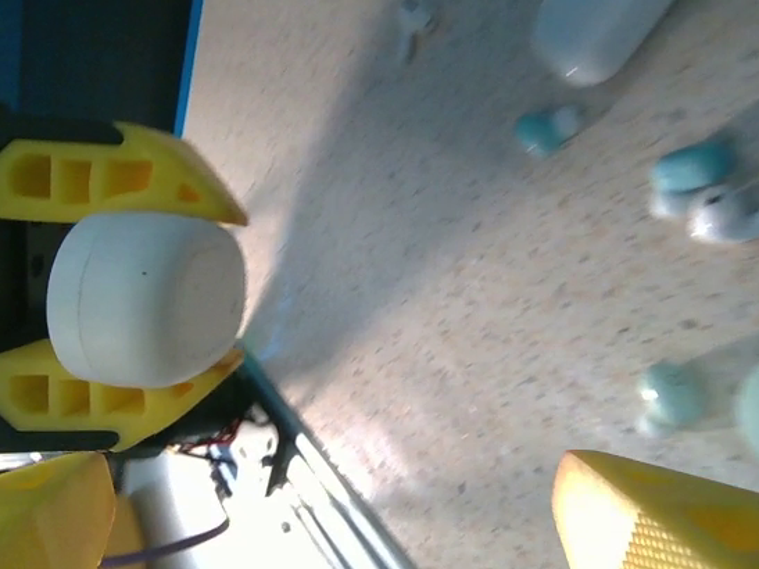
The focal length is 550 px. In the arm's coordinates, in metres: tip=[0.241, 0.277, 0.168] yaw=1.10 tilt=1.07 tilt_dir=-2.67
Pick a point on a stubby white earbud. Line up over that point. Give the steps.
Stubby white earbud: at (720, 215)
Spot straight below the gripper: (722, 398)
Error right in the picture ≈ 0.010 m
Error up in the picture ≈ 0.058 m
Picture right, in the arm's axes = (cos(yaw), sin(yaw)) = (cos(1.10), sin(1.10)) = (0.454, 0.891)
Picture up, in the arm's axes = (-sin(yaw), cos(yaw)) = (-0.891, 0.454)
Move = error right · picture right + error up · picture up = 0.010 · (0.454, 0.891) + 0.058 · (-0.891, 0.454) = (-0.047, 0.035) m
New position = tip + move = (0.241, 0.277) + (-0.047, 0.035) = (0.194, 0.312) m
Distance to move = √((-0.047)² + 0.035²) = 0.059 m
Lined up to begin with (within 0.02 m)? 0.059 ≥ 0.02, so no
